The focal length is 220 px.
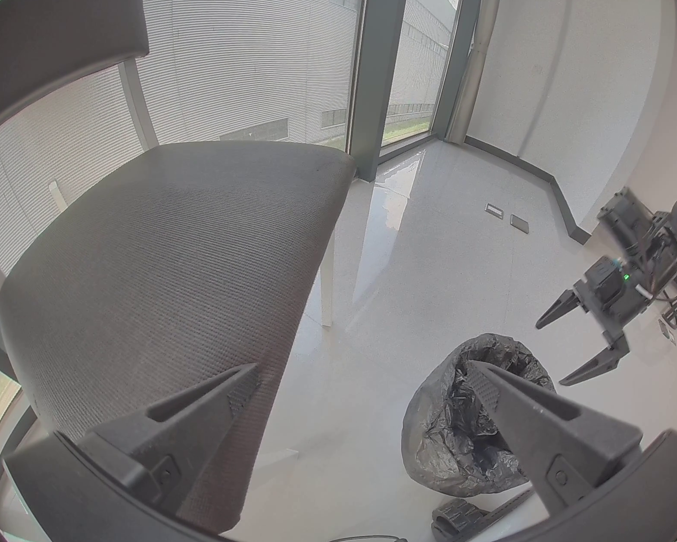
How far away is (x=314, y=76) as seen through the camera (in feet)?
2.19

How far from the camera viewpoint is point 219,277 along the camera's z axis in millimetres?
123

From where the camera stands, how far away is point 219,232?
146 millimetres

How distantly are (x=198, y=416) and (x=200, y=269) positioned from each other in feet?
0.30

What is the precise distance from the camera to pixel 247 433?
0.278 ft

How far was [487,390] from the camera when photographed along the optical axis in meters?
0.07

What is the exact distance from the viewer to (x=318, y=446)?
0.40m

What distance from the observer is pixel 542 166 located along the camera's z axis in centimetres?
163.0

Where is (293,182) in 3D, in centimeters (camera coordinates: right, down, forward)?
(-4.2, -8.0, 19.3)

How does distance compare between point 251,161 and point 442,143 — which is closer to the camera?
point 251,161

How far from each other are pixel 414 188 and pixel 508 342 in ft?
3.33

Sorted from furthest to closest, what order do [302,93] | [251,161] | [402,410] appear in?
[302,93] → [402,410] → [251,161]

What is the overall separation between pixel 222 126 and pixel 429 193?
1020 mm

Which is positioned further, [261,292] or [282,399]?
[282,399]

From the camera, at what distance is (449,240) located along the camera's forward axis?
861 mm

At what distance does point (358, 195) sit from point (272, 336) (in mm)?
1011

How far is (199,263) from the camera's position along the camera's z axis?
128 millimetres

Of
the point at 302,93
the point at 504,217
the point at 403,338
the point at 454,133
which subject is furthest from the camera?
the point at 454,133

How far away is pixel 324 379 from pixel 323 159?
46.5 cm

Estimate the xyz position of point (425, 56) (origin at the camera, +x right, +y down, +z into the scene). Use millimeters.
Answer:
(604, -1549, 1116)

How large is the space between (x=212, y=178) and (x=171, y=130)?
472 millimetres

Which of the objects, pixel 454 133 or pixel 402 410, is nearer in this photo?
pixel 402 410

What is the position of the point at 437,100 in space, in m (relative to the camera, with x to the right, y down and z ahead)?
(0.953, -1.672, 1.700)
